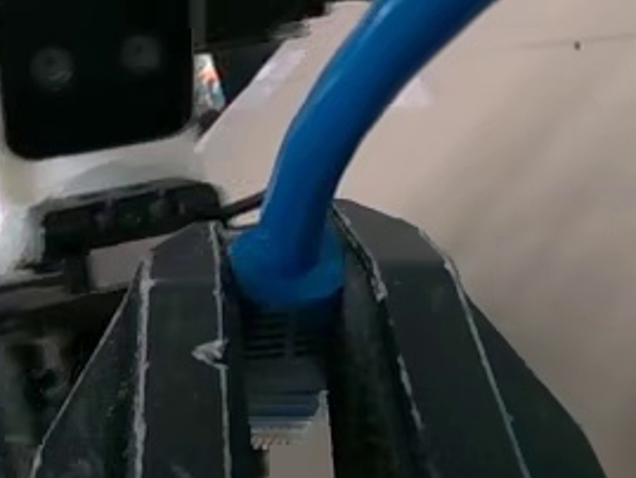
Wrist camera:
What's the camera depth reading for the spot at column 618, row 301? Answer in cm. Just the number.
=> 27.9
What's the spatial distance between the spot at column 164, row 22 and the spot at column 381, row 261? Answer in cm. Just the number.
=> 11.3
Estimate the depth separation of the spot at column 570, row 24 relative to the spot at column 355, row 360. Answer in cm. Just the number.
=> 33.6
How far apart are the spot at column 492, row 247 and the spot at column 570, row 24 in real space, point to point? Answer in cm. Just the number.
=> 12.7
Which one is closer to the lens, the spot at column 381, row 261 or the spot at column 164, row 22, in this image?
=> spot at column 381, row 261
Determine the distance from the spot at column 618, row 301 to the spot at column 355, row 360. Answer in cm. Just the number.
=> 21.9
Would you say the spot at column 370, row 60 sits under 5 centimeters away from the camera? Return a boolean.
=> False
